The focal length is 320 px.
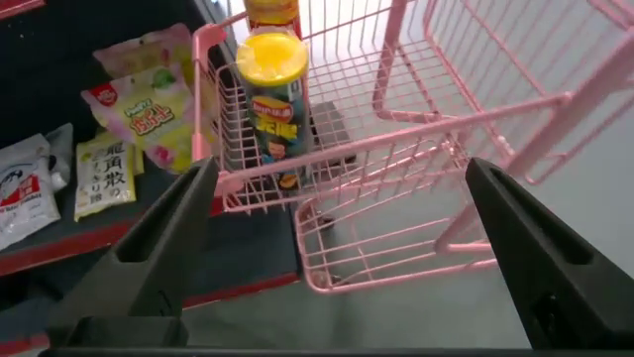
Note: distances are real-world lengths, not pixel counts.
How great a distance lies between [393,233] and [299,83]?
2.566 feet

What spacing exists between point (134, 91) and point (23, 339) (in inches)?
38.69

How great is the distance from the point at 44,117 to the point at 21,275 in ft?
2.268

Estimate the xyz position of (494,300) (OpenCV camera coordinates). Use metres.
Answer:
(0.501, 0.337, 0.888)

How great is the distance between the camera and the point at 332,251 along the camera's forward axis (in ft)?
3.321

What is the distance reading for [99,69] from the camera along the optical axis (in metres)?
0.676

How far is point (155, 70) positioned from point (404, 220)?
0.808m

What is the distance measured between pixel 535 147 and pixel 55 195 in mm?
862

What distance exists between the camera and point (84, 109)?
0.747 m

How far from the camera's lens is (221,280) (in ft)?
3.100

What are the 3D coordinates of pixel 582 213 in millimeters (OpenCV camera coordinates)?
(804, 102, 955)

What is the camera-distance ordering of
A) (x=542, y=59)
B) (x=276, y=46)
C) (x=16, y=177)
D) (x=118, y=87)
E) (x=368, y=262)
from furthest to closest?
(x=542, y=59), (x=368, y=262), (x=16, y=177), (x=118, y=87), (x=276, y=46)

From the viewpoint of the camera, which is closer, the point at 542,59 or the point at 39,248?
the point at 39,248

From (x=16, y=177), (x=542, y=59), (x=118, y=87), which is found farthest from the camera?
(x=542, y=59)

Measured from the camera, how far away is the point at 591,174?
3.293ft

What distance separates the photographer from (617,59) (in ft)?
0.811

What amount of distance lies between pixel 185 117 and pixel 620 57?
21.90 inches

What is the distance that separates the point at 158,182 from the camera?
654mm

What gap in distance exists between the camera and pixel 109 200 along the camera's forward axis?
0.636 meters

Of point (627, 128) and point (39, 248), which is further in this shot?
point (627, 128)

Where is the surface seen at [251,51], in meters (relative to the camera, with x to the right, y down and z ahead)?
(-0.059, -0.120, 0.302)

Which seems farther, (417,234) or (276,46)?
(417,234)

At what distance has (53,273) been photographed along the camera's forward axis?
107.8 cm
